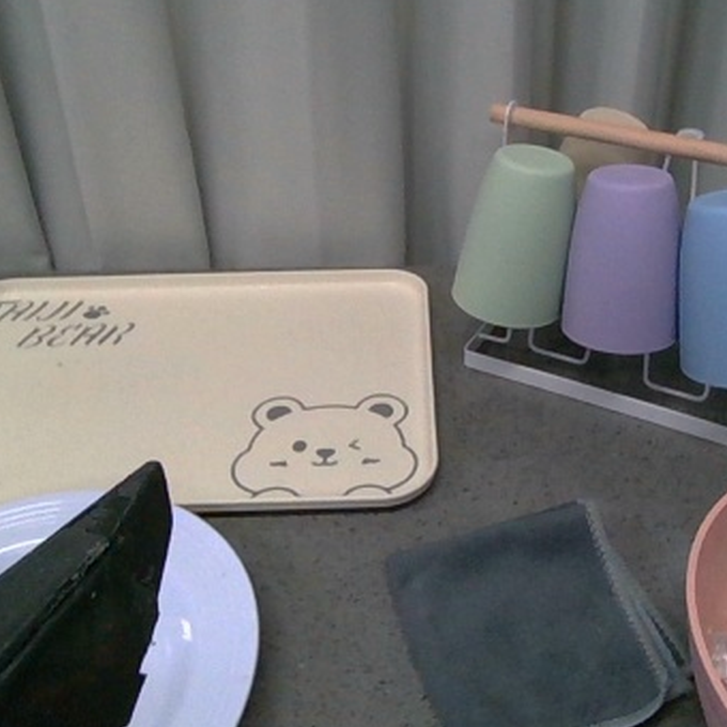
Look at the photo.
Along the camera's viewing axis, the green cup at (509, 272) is 22.4 inches out.
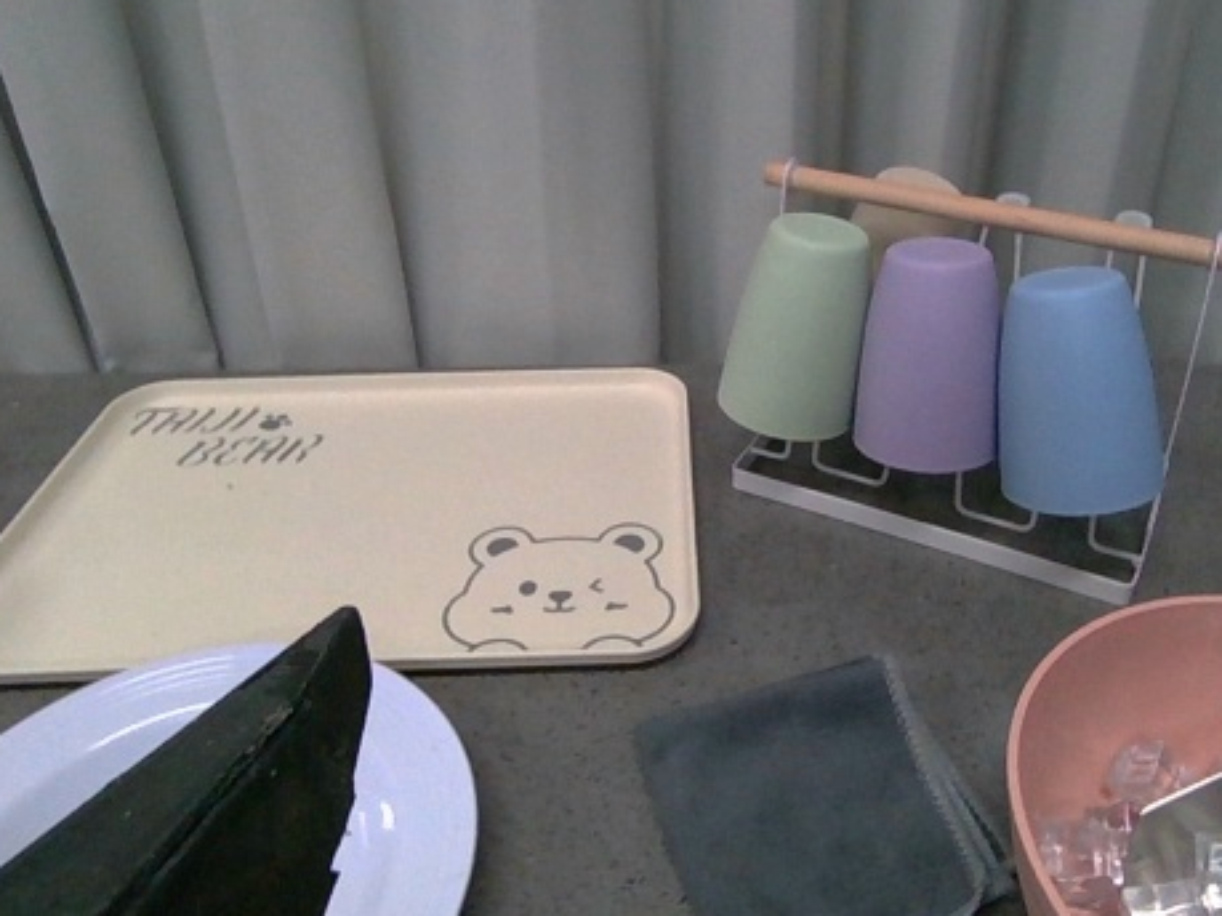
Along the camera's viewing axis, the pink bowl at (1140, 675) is 15.9 inches out.
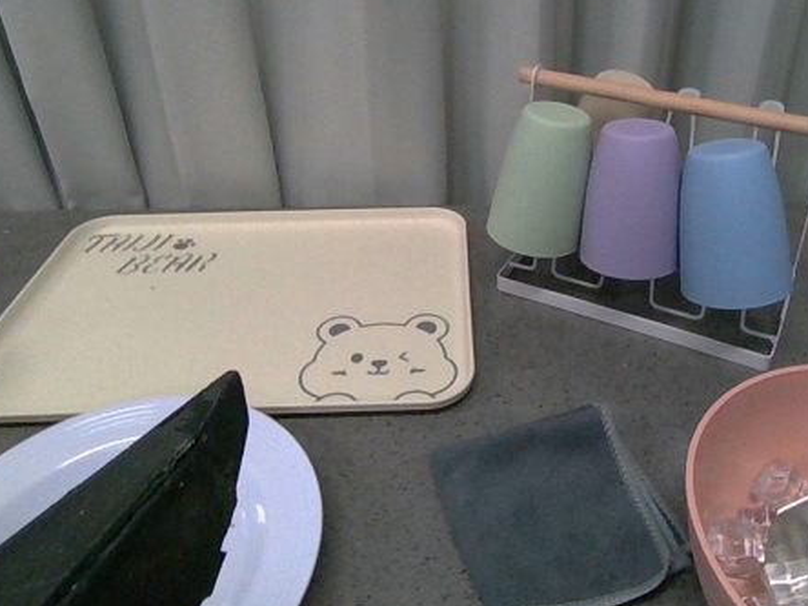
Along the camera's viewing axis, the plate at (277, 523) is 15.6 inches out.
